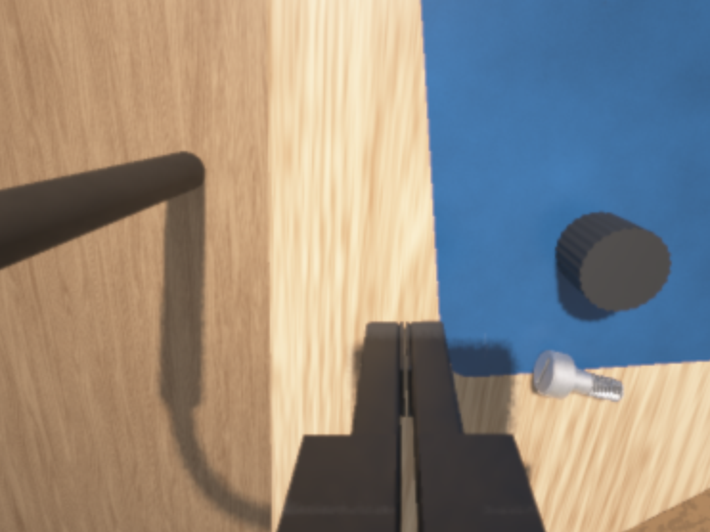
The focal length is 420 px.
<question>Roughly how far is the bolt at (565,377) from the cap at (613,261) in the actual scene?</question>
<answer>5.4 cm</answer>
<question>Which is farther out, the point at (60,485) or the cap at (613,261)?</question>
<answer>the point at (60,485)</answer>
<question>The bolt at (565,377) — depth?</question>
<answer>16.5 cm</answer>
